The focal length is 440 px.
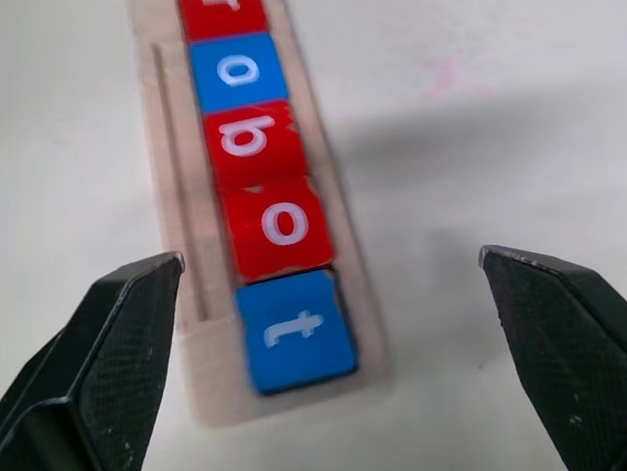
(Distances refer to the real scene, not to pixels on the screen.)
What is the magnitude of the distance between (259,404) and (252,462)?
1.5 centimetres

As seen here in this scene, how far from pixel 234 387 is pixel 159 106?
98mm

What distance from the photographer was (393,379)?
0.421 ft

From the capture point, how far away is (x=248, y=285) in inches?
4.97

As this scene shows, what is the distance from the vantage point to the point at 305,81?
6.30 inches

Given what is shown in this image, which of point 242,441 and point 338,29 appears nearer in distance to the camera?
point 242,441

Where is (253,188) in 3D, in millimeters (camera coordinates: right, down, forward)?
(-19, -15, 136)

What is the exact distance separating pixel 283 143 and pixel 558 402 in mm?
102

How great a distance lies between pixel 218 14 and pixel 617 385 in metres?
0.16

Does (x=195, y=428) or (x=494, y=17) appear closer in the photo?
(x=195, y=428)

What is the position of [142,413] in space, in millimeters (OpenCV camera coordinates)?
(-30, 31, 74)

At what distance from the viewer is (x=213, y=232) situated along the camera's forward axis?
138mm

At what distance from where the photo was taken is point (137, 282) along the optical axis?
74mm

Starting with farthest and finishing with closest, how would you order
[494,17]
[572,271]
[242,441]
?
1. [494,17]
2. [242,441]
3. [572,271]

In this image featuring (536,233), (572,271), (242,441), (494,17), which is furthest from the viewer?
(494,17)

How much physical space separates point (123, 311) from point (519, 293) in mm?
75

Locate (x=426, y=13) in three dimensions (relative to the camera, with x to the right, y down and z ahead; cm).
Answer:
(4.7, -9.2, 18.1)

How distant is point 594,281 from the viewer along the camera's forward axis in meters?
0.07

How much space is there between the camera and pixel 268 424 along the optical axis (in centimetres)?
12.2

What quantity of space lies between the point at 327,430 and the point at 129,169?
4.19 inches

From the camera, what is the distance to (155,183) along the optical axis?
14.4 cm

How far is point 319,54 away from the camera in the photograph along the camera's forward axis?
169 millimetres

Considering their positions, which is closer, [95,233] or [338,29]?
[95,233]
